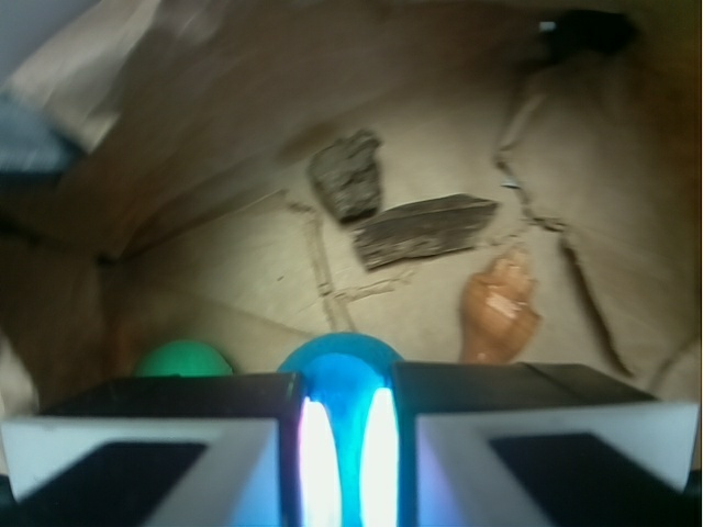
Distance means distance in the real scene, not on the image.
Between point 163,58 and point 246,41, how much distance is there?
0.173 ft

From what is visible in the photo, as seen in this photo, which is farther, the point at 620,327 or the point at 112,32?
the point at 620,327

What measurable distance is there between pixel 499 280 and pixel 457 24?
0.114 metres

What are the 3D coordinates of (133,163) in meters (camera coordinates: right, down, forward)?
(-0.075, -0.040, 0.133)

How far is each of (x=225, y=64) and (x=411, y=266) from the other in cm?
11.1

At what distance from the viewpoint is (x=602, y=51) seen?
152mm

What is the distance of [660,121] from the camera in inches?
6.12

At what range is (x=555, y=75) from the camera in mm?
170

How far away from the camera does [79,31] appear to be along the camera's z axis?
7.2 cm

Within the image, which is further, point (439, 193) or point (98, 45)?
point (439, 193)

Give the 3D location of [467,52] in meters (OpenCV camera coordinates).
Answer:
(0.064, -0.104, 0.168)

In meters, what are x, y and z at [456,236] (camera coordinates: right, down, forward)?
(0.055, -0.014, 0.162)

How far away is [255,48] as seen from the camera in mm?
130

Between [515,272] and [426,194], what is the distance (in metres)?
0.053

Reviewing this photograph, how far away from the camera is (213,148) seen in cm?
15.8

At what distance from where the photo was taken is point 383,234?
0.154 meters

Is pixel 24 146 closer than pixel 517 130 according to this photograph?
Yes

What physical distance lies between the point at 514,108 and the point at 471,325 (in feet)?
0.357

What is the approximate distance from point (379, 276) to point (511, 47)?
130mm

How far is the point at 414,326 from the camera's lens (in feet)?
0.533

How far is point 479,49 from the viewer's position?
0.168 metres
